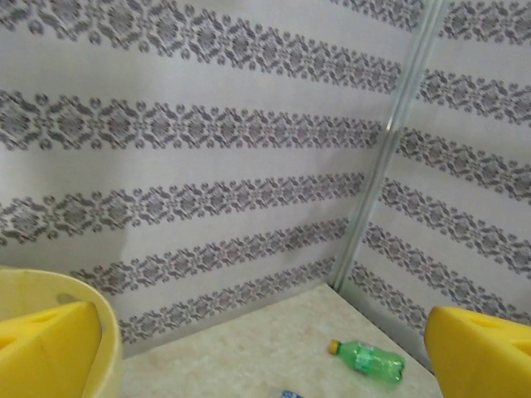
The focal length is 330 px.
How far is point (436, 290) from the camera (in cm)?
77.9
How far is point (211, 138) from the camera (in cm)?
55.2
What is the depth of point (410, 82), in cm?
76.2
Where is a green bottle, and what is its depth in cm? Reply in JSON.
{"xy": [366, 358], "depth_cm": 70.4}
